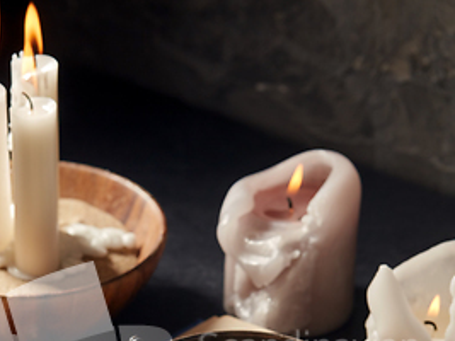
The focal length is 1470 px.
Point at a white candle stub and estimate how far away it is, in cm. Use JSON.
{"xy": [292, 244], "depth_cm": 78.5}
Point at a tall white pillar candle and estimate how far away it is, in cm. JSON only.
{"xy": [36, 186], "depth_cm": 76.3}
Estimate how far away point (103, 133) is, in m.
1.03
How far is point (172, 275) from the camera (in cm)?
86.9
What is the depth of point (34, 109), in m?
0.75
